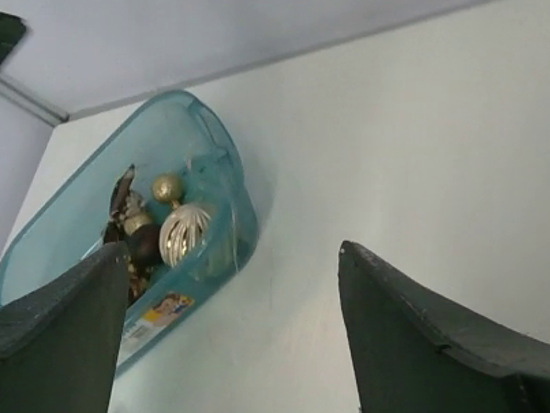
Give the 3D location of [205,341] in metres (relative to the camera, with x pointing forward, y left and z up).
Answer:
(0.514, 0.068, -0.129)

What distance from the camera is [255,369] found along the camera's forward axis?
46.7 centimetres

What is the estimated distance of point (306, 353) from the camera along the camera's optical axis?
1.460ft

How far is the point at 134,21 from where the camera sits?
0.661 metres

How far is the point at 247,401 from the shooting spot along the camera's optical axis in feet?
1.501

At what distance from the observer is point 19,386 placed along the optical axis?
0.242 ft

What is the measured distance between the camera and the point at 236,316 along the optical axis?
0.504m

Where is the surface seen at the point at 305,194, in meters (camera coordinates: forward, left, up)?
(0.521, -0.028, 0.011)

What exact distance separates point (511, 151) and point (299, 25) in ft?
0.951

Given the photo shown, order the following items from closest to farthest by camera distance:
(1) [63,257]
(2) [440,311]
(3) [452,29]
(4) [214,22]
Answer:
(2) [440,311], (3) [452,29], (4) [214,22], (1) [63,257]

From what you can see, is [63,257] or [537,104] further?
[63,257]

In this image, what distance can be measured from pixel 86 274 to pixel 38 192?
84.4cm

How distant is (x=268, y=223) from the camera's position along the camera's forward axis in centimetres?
53.3

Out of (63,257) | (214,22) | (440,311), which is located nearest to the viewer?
(440,311)

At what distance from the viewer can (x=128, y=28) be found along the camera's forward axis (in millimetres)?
676

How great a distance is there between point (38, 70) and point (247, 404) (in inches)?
25.41

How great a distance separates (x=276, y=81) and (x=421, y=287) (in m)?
0.541

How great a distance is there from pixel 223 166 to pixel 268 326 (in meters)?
0.148

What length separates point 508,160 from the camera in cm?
41.5

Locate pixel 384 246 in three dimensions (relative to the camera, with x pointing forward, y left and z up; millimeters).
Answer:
(445, -88, -33)

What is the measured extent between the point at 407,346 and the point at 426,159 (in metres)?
0.386

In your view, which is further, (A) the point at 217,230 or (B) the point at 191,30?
(B) the point at 191,30

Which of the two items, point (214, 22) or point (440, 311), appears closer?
point (440, 311)
